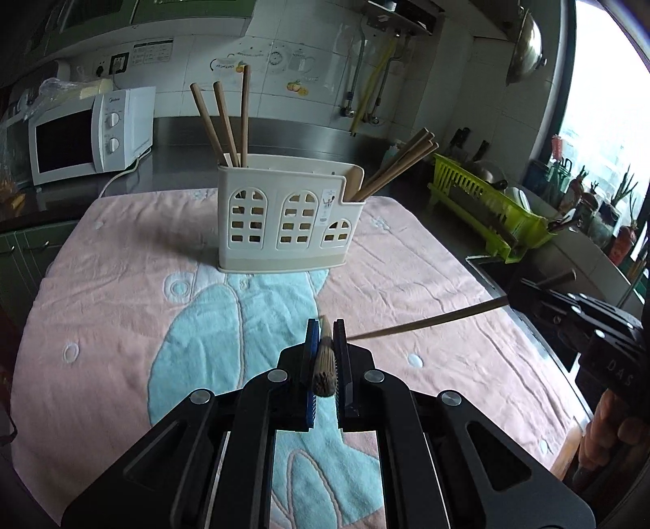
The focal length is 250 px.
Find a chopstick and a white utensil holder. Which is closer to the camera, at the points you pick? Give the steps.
Chopstick: pixel (195, 87), depth: about 16.2 cm
White utensil holder: pixel (285, 217), depth: about 29.1 cm
Compare the depths: 16.2 < 29.1
Answer: chopstick
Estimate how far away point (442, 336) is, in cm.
31.3
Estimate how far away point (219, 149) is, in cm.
22.2
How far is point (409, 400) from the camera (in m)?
0.066
